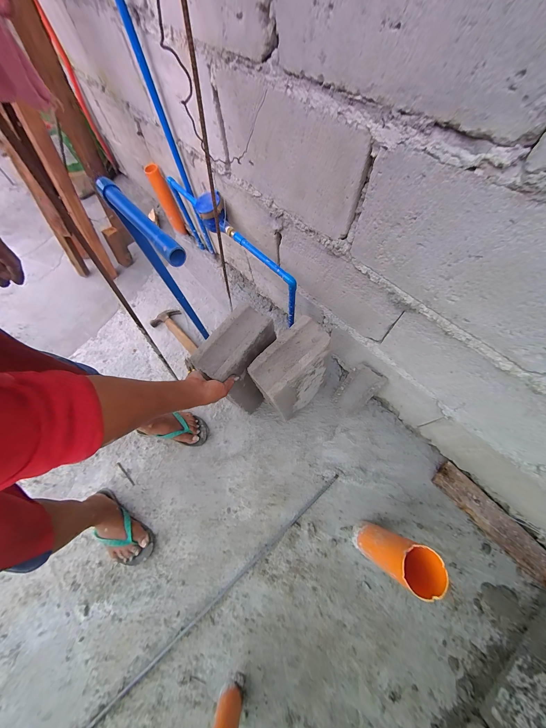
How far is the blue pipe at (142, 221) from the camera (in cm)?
30.8
